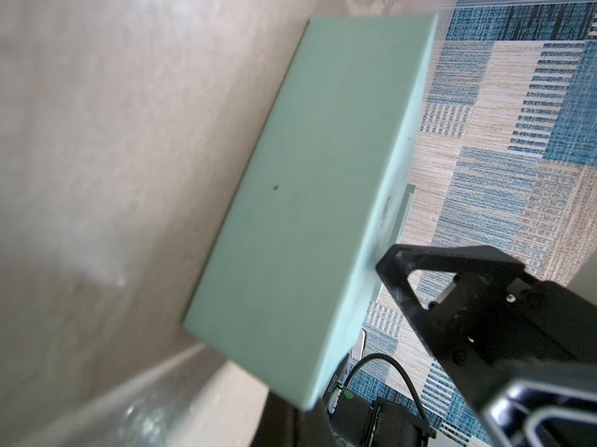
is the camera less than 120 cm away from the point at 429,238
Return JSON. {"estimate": true}
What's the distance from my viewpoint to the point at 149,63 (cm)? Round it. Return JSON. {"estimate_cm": 4}
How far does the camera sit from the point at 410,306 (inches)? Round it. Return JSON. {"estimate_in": 5}
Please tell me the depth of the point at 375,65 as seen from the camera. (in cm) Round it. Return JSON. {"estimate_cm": 6}
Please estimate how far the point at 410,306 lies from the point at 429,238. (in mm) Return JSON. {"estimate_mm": 551}
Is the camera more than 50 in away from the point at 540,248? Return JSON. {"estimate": false}
